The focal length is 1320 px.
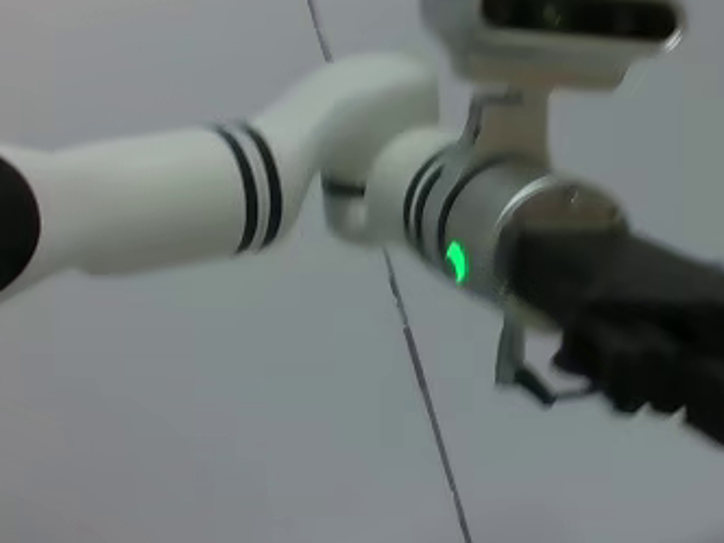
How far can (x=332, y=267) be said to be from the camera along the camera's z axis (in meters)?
0.920

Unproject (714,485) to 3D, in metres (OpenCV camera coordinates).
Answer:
(0.252, 0.153, 0.937)

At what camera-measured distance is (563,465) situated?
93.2cm

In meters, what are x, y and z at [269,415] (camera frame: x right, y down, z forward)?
(-0.063, 0.098, 0.919)

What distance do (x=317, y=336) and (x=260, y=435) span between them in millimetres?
76

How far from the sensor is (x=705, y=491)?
36.86 inches

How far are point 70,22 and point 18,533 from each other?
13.36 inches

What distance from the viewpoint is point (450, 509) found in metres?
0.926

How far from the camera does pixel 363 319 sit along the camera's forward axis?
3.025ft

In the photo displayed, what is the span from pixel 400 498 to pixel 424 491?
0.017 meters

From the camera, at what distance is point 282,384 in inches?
36.18

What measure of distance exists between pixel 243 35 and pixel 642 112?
287mm

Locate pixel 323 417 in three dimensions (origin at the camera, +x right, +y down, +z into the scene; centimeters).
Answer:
(-2.6, 10.0, 92.1)

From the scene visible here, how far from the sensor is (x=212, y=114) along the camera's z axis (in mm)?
914

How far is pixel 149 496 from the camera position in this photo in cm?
91.3

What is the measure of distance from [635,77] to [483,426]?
0.893ft

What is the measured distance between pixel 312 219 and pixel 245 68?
11.3 centimetres

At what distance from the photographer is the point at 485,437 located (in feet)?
3.045
